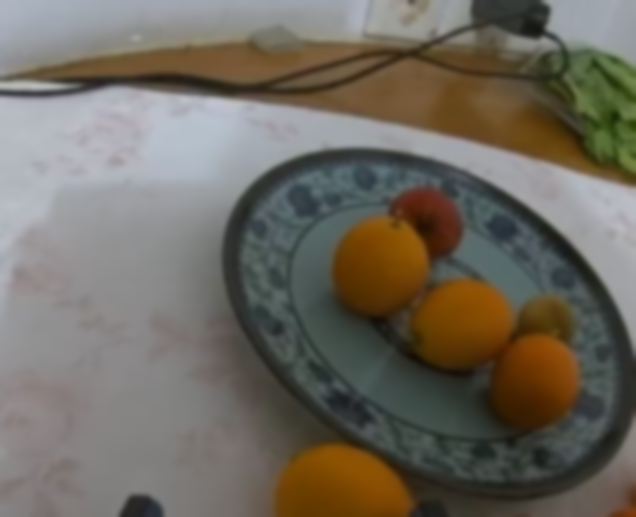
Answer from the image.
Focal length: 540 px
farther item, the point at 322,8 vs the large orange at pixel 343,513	The point at 322,8.
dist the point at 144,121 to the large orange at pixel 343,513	23.4 cm.
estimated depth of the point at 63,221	20.4 cm.
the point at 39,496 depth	12.2 cm.
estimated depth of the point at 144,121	27.8 cm.
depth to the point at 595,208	33.5 cm.
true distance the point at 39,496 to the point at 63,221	11.8 cm.
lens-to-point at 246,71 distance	36.0 cm.
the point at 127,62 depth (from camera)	34.1 cm.
